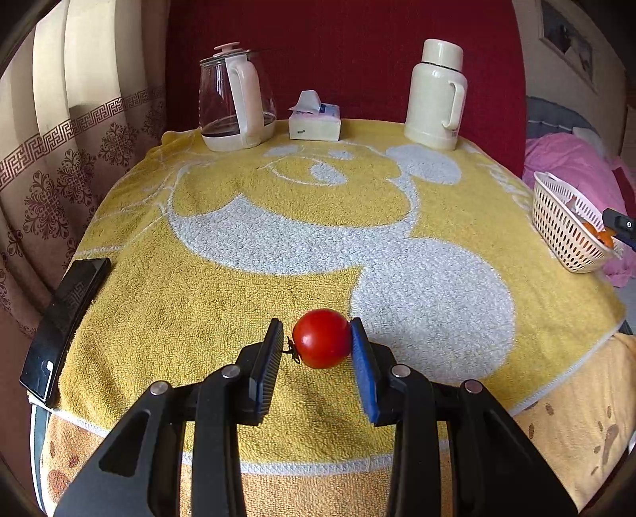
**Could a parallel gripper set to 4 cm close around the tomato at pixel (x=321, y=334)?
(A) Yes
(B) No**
A

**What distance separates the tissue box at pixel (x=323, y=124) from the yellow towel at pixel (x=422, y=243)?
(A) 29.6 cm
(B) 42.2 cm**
A

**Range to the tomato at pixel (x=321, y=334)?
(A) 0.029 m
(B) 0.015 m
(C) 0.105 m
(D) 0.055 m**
C

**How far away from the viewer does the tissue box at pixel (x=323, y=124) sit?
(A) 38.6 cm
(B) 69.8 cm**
A

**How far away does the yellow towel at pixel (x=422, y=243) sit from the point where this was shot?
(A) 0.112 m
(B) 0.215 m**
B

